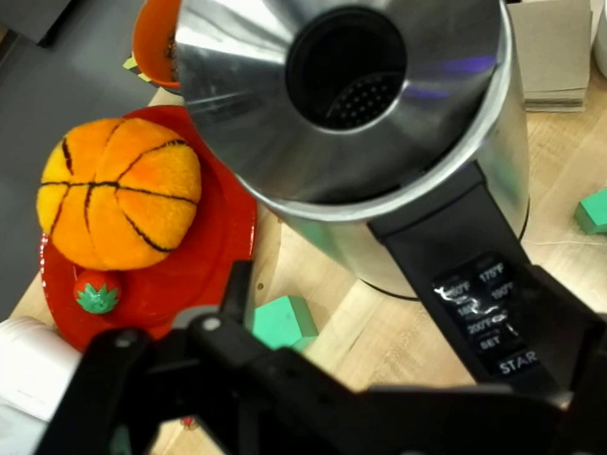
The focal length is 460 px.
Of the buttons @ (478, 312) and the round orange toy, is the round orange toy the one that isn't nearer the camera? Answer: yes
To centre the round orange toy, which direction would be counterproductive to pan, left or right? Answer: right
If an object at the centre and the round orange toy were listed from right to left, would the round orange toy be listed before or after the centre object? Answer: after
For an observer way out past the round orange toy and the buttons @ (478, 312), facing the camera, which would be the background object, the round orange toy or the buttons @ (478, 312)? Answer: the buttons
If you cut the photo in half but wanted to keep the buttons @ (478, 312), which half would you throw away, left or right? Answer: left
